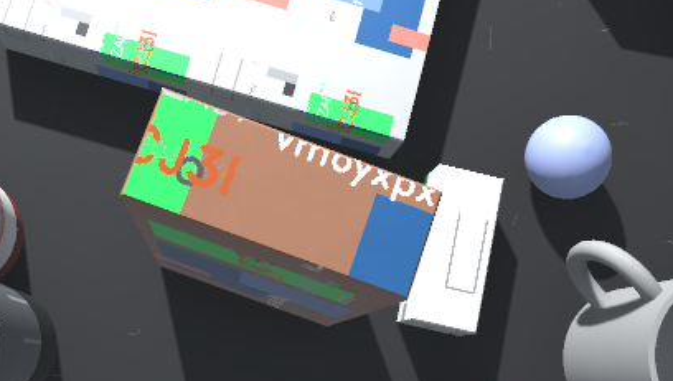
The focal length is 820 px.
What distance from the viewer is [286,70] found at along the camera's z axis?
424 millimetres

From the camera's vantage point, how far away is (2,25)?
16.10 inches

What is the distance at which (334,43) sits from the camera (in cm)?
43.1

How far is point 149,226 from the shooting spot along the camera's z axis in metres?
0.295

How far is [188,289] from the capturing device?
1.408 ft

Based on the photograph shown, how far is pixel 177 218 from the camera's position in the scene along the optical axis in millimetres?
254

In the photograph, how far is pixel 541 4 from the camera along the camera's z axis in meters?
0.493

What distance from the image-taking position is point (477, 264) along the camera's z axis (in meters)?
0.422

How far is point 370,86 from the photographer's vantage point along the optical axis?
0.429m
